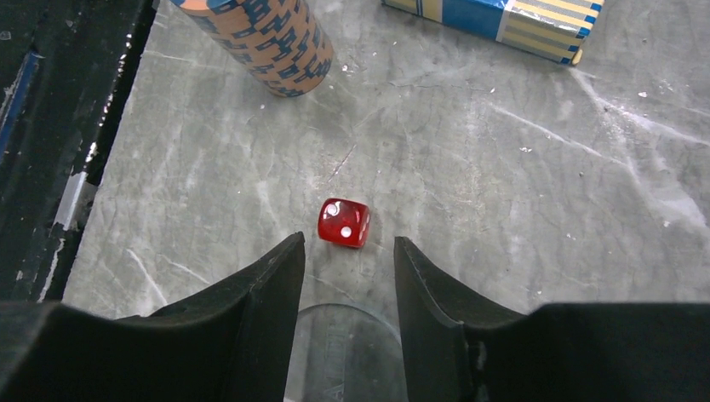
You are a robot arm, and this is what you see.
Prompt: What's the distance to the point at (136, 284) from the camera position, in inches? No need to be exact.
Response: ~7 in.

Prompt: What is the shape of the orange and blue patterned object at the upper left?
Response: It is cylindrical.

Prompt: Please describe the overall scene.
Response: A grey surface with pale streaks holds a small red die, which lies just beyond the gap between two black gripper fingers. Along the top edge are a round object with an orange and blue pattern and a blue and yellow striped object, both partly out of view. A dark edge runs along the left side, and a clear, rounded object is partly visible between the fingers at the bottom.

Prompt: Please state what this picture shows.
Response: The picture shows a small red die with white pips on a grey, marbled surface, with black gripper fingers in the foreground and patterned objects near the top edge.

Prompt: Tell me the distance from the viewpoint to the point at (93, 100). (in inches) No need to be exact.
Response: ~8 in.

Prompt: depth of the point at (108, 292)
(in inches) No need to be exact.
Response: ~7 in.

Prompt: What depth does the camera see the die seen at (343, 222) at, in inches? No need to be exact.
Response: ~6 in.

